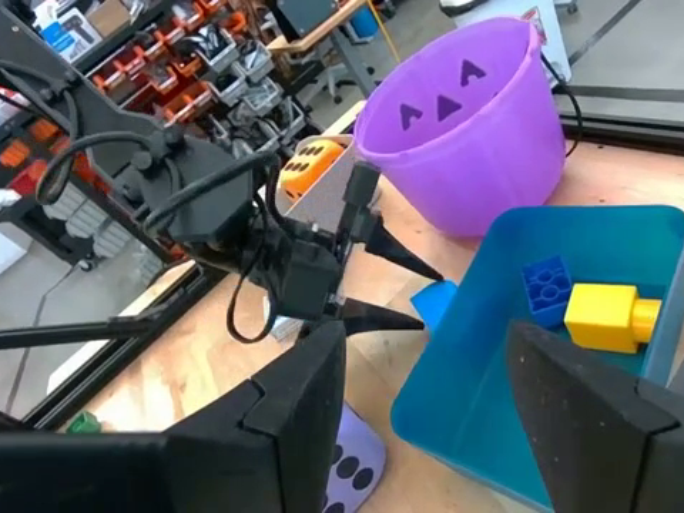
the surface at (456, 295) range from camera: 0.310 m
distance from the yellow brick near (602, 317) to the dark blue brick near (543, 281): 0.062 m
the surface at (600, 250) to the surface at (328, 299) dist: 0.199 m
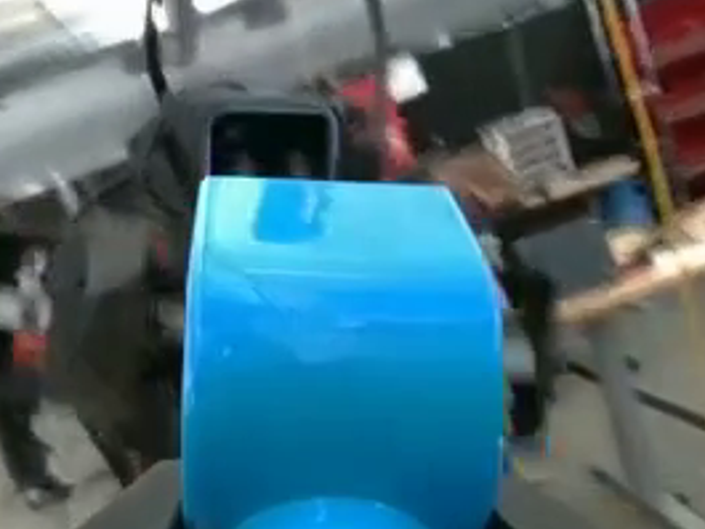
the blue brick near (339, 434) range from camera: 0.084 m
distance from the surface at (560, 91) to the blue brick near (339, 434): 4.924 m
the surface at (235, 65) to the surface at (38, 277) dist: 4.786 m
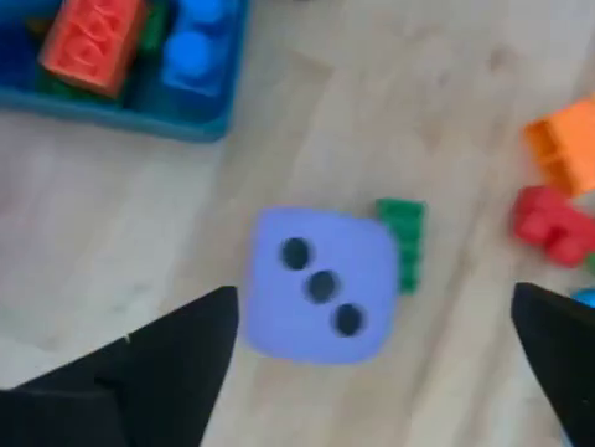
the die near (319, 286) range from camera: 0.203 m
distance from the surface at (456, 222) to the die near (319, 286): 0.143 m
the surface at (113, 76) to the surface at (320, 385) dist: 0.234 m
